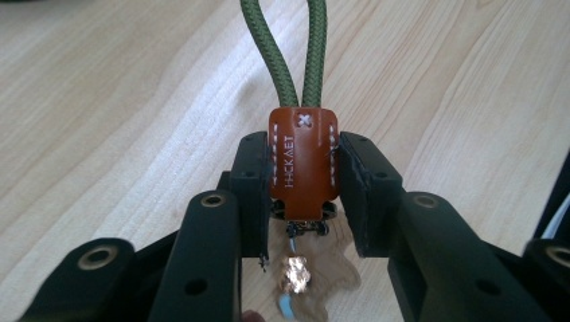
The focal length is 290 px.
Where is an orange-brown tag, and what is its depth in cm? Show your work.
Location: (303, 130)
Endpoints: (303, 108), (303, 220)
Apparent span = 220 − 108 = 112 px
True span ≈ 3.8 cm
Depth = focal length × true span ÷ apparent span = 290 × 3.8 ÷ 112 = 9.8 cm
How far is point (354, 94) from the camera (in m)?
0.170
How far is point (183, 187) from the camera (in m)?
0.146
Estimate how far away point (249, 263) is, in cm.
14.4
